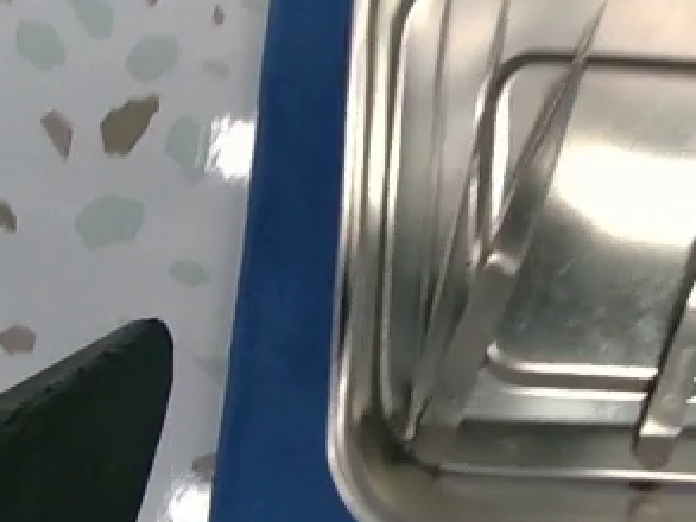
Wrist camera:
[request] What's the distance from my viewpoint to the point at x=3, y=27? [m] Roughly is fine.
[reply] 0.27 metres
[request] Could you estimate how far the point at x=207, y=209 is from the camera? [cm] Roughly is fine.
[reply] 27 centimetres
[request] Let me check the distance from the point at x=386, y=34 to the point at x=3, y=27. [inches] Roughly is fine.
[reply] 4 inches
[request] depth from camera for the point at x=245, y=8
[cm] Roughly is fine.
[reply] 26 centimetres
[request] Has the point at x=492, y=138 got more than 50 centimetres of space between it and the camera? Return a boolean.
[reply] False
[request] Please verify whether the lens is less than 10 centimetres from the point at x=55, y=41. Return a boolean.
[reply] False
